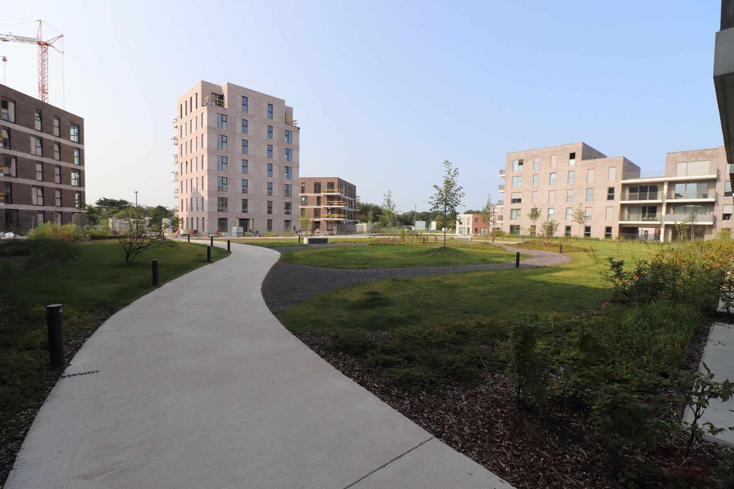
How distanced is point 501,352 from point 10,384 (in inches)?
229

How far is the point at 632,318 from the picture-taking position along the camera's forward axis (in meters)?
5.56

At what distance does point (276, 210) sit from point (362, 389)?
57.4 m

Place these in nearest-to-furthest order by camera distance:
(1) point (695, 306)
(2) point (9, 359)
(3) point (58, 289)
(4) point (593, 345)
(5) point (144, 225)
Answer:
1. (4) point (593, 345)
2. (2) point (9, 359)
3. (1) point (695, 306)
4. (3) point (58, 289)
5. (5) point (144, 225)

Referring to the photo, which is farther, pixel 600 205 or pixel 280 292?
pixel 600 205

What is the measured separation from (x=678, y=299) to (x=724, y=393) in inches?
231

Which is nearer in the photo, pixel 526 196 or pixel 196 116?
pixel 196 116

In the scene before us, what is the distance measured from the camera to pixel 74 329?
6.10m

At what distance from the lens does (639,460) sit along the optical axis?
264 cm

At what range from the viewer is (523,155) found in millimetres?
62719

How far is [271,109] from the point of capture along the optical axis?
56781 mm

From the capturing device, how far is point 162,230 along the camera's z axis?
52.1 feet

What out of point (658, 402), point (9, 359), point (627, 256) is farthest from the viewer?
point (627, 256)

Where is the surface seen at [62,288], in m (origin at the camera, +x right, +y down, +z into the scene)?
(-8.18, 1.19, 9.21)

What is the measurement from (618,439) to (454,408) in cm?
139

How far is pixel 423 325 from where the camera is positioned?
6.41 metres

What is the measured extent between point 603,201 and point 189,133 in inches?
2575

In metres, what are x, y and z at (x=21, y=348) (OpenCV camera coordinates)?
(-5.05, 1.52, 5.01)

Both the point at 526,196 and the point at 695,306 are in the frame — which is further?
the point at 526,196

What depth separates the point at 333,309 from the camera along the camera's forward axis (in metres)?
7.92

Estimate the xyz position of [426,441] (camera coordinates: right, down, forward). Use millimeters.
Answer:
(509, 1692, 2941)

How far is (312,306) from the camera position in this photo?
26.8 ft

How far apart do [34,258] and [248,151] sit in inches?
1767
